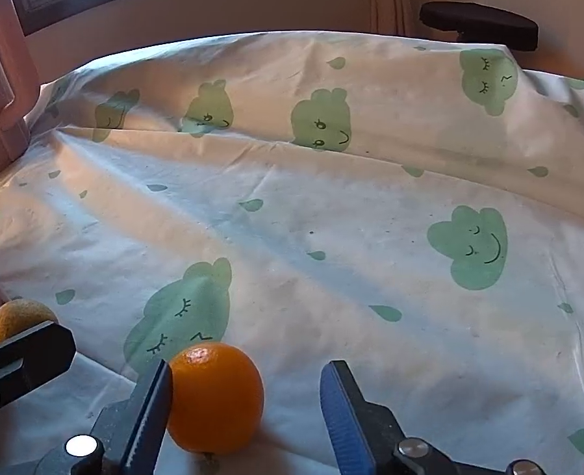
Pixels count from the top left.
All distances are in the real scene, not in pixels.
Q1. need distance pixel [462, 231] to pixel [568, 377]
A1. 9.5 cm

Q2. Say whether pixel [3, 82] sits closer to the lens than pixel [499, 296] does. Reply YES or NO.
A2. NO

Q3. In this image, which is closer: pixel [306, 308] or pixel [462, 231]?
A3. pixel [306, 308]

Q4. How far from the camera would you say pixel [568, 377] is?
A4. 12.7 cm

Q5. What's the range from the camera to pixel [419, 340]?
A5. 15.1 cm

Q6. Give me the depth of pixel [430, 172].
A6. 23.3 cm

